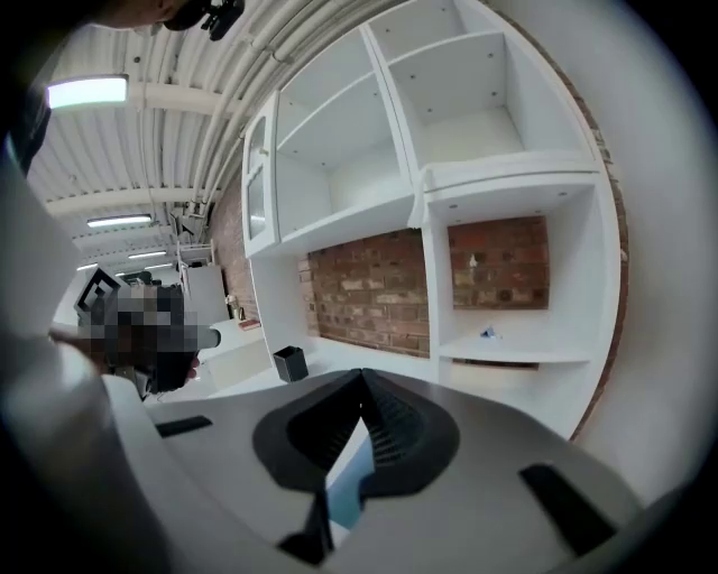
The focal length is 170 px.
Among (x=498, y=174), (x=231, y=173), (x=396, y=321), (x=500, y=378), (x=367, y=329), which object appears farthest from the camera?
(x=231, y=173)

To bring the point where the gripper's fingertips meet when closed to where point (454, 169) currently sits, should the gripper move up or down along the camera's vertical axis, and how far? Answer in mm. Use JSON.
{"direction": "up", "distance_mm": 225}

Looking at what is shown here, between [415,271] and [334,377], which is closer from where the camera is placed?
[334,377]

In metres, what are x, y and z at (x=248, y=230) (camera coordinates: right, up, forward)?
(-0.465, 0.233, 0.595)

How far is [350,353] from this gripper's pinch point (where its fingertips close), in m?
0.650

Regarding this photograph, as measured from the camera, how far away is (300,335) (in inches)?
33.29

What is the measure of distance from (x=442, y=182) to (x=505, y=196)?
0.105 m

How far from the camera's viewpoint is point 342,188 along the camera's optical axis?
2.005 ft

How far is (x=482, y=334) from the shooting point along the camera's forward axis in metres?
0.269

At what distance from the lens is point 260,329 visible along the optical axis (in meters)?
1.415

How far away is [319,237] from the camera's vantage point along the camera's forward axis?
0.485 meters

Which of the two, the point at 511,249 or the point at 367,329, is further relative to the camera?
the point at 367,329

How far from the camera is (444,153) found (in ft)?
1.271

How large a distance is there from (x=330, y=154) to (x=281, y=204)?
0.265 m

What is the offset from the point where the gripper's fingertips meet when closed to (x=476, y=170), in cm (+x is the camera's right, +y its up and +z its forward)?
(16.7, 21.8, 7.8)

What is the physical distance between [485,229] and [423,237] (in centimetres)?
32.8

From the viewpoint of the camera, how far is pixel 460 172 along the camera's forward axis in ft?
0.648

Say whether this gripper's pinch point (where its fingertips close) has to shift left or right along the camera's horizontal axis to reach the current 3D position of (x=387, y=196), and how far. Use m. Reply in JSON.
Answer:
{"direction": "right", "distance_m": 0.049}

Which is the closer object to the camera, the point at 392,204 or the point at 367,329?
the point at 392,204

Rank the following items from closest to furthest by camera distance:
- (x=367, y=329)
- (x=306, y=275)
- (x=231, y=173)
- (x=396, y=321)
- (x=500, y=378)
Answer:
(x=500, y=378) → (x=396, y=321) → (x=367, y=329) → (x=306, y=275) → (x=231, y=173)

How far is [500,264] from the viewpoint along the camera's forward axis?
1.352ft

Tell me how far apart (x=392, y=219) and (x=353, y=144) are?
0.355 m

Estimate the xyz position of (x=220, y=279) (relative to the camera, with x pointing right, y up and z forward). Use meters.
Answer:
(-2.162, 0.118, 2.133)

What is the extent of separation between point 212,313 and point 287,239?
260.0 centimetres

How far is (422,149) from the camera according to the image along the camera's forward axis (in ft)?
0.835

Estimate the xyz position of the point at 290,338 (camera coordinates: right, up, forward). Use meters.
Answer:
(-0.364, -0.254, 0.792)

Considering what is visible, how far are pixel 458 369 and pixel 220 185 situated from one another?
3163 mm
